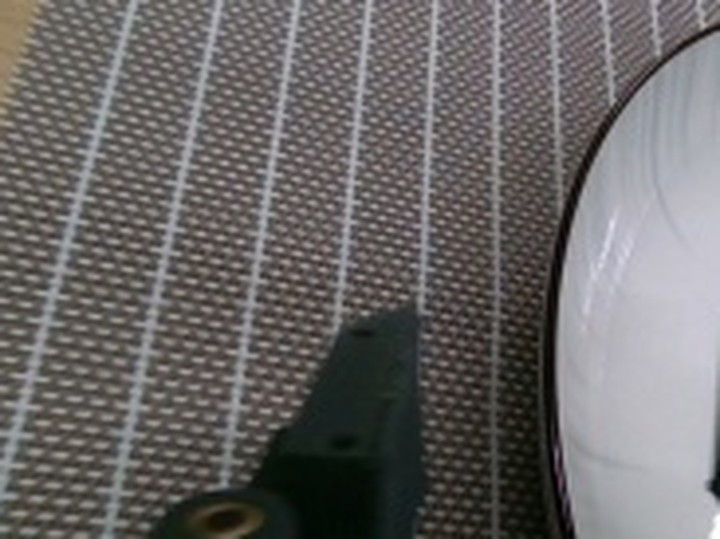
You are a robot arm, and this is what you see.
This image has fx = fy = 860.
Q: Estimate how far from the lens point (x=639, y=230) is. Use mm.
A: I'd estimate 141 mm.
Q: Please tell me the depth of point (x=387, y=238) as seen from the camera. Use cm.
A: The camera is 14.0 cm from point (x=387, y=238).
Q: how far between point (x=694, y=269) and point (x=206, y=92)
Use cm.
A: It's about 8.8 cm.
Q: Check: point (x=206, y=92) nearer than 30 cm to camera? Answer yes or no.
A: yes
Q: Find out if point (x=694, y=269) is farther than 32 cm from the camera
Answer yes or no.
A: no
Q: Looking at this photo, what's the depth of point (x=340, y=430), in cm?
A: About 7.4 cm from the camera.
